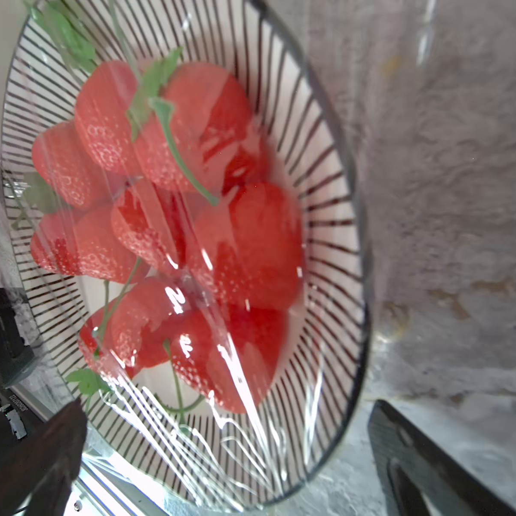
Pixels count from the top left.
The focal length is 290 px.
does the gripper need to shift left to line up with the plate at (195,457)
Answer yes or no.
Yes
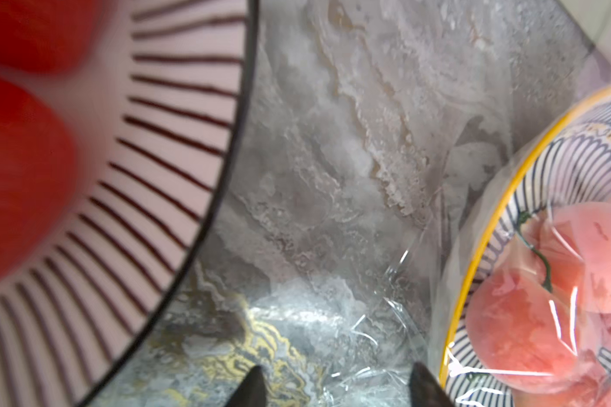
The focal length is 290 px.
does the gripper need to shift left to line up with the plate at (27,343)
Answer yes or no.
Yes
